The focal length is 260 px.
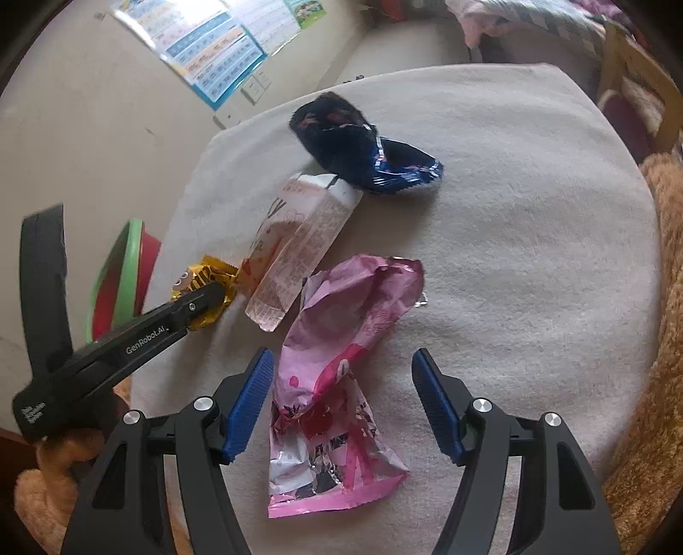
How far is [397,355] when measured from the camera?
14.2 cm

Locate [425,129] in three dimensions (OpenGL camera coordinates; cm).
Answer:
(7.3, 13.8, -18.9)

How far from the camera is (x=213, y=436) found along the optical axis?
0.209 feet

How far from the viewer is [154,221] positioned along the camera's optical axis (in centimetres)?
53.2

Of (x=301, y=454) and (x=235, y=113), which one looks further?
(x=235, y=113)

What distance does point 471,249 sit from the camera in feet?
0.475

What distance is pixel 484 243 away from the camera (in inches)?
5.61

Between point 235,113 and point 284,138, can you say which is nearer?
point 284,138

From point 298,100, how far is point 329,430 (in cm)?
36.9

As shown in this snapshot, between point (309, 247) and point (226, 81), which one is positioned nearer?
point (309, 247)

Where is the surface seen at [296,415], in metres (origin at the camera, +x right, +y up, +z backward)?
(-0.023, -0.067, -0.126)

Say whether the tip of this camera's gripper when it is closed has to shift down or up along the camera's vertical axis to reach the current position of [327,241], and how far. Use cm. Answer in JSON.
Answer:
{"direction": "up", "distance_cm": 6.7}

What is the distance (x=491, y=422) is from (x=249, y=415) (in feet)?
0.271

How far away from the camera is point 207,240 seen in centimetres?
25.1

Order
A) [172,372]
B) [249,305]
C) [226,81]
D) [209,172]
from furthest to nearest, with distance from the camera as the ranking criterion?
[226,81] → [209,172] → [172,372] → [249,305]

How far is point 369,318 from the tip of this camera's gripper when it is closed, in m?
0.026

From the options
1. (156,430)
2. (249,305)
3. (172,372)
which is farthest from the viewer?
(172,372)

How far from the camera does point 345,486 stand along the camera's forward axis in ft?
0.371

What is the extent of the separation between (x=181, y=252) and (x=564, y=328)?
36.1 centimetres

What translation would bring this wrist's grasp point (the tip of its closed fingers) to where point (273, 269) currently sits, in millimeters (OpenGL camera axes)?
(-44, 49, -33)

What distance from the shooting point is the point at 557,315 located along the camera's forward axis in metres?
0.111

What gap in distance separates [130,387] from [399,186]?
374mm

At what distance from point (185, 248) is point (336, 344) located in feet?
0.774

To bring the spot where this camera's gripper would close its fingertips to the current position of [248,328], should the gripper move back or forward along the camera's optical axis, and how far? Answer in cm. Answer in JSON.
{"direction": "forward", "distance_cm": 6.0}

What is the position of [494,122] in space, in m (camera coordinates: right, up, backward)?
(0.134, 0.144, -0.165)

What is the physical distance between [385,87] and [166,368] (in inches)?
15.18

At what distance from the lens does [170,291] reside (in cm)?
25.2
